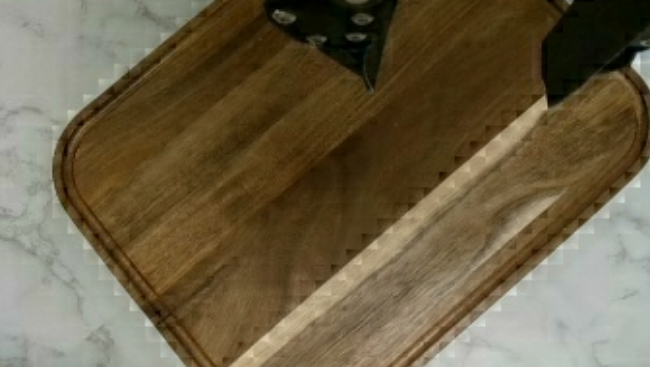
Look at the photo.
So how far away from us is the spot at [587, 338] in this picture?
0.427m.
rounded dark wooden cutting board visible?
yes
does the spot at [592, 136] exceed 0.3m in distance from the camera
yes
